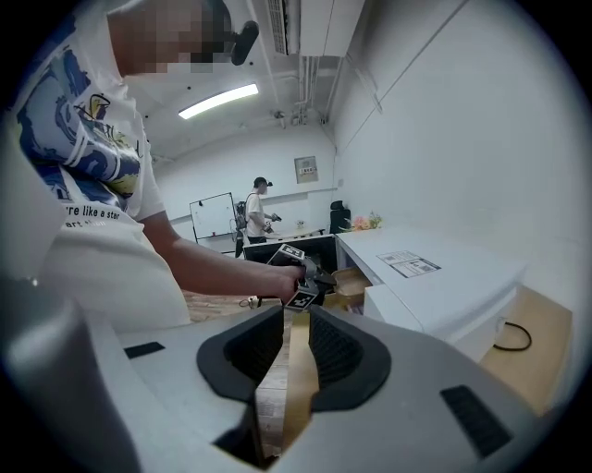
The spot at 399,289 closer than the spot at 381,159?
A. No
B. Yes
B
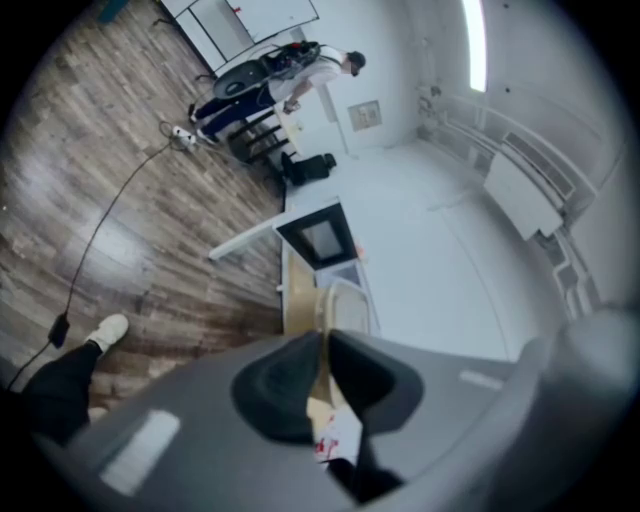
The spot at 246,167 closer than the spot at 202,149?
A. No
B. Yes
A
